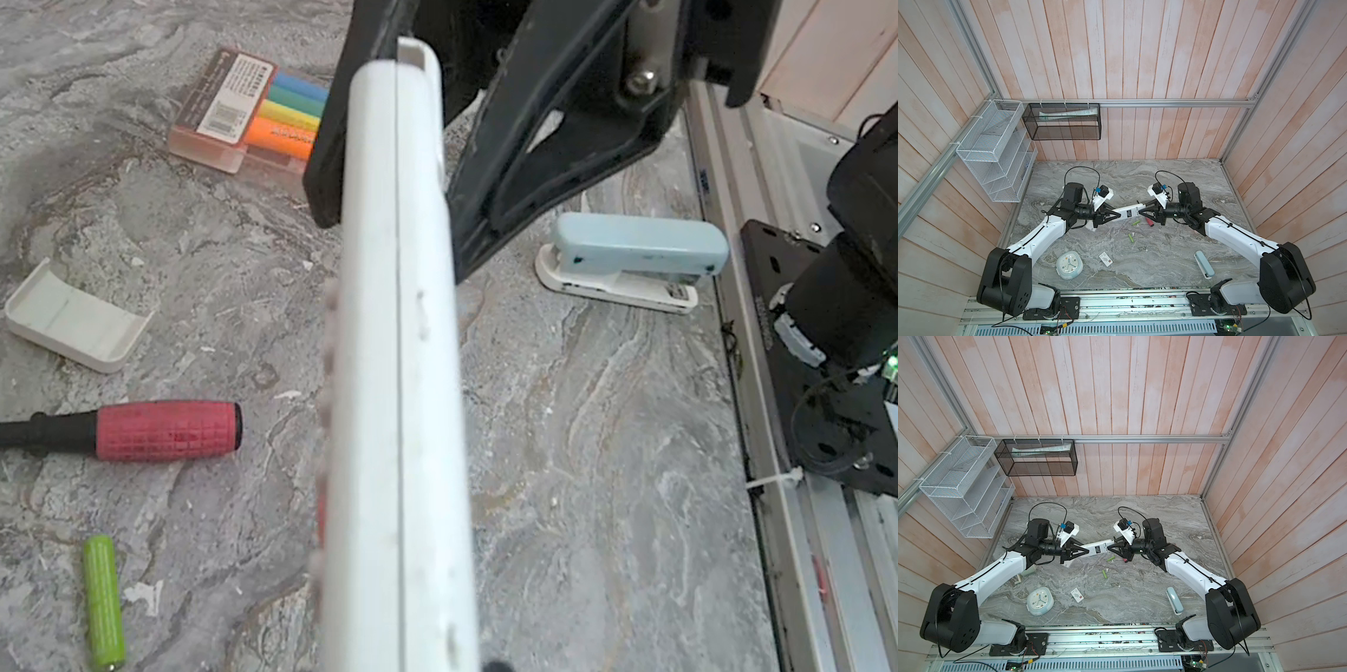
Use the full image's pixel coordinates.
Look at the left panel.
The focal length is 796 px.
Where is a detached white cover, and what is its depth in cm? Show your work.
Location: (78, 313)
Opposite edges: (15, 290), (133, 351)
Apparent size = sqrt((133 - 15)**2 + (351 - 290)**2) = 133 px
Real size ~ 5.7 cm
Distance from the camera = focal length * real size / apparent size = 796 * 5.7 / 133 = 34.1 cm
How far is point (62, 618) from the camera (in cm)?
27.4
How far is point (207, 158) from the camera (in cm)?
44.7
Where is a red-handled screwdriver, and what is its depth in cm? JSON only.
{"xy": [46, 436], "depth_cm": 30.4}
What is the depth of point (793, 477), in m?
0.419
